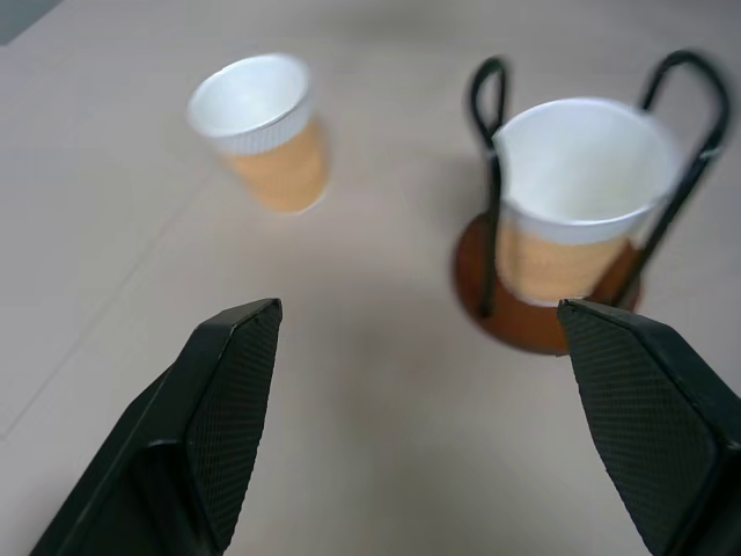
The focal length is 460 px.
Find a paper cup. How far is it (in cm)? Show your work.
Position in the image: (252, 109)
Edges: (224, 68), (326, 182)
Apparent span = √((326 - 224)² + (182 - 68)²) = 153 px
True span ≈ 9.9 cm
Distance from the camera = focal length · true span / apparent span = 460 · 9.9 / 153 = 29.8 cm
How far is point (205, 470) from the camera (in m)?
0.063
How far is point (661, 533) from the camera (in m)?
0.068
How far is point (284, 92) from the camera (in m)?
0.301
